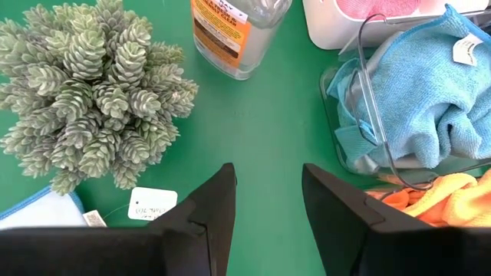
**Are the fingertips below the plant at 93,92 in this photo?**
Yes

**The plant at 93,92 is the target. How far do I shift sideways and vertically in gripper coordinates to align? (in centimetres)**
Left: 11.4 cm / up: 2.5 cm

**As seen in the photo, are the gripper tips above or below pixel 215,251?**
Above

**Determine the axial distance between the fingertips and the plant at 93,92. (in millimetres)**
About 73 mm

